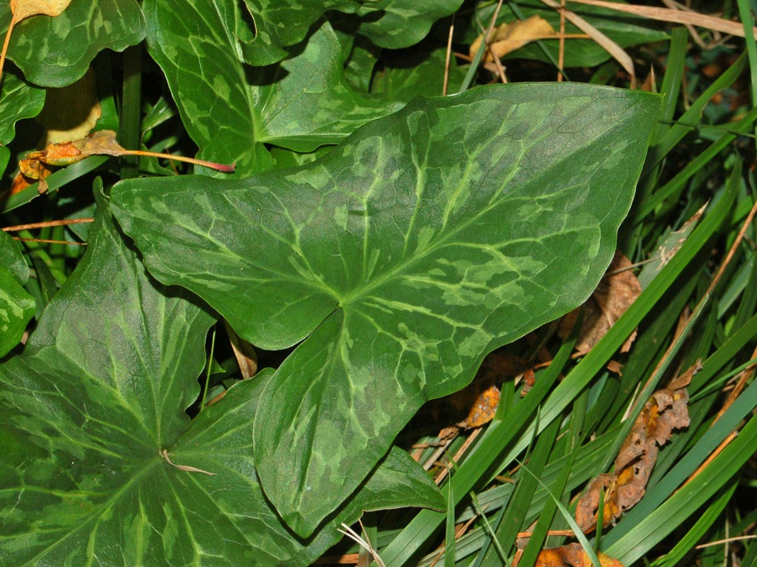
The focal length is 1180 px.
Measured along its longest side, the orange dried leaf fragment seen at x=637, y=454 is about 9 cm.
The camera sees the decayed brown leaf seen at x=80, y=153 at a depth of 48 cm.
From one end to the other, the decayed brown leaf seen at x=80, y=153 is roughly 9 cm.
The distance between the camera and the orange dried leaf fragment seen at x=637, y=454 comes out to 49 cm.
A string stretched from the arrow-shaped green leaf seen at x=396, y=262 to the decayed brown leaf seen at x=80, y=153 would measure 14 cm.
